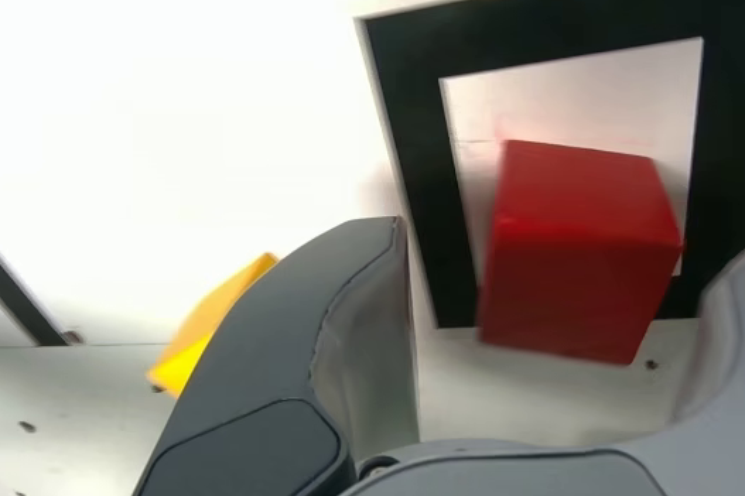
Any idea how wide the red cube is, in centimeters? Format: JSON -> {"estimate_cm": 4.0}
